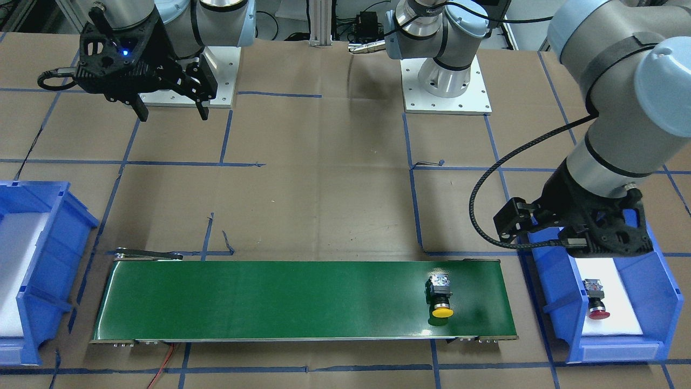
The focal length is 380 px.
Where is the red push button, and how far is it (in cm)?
(593, 287), 78.8 cm
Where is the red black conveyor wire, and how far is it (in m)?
(171, 344), 0.721 m
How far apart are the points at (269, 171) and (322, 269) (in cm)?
32.3
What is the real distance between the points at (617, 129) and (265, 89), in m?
0.920
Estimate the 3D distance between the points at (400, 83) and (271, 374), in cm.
85.2
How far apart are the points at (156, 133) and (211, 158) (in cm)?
17.6
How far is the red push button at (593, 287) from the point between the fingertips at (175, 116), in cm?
86.7
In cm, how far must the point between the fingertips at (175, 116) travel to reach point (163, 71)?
9.7
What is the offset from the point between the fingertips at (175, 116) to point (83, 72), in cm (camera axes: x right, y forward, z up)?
-1.7, -17.7, 0.9
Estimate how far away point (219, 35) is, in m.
0.932
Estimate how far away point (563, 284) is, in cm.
76.0
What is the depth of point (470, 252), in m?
0.874
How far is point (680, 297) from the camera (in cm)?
70.2
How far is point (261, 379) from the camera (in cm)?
72.1
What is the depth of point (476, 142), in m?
1.040
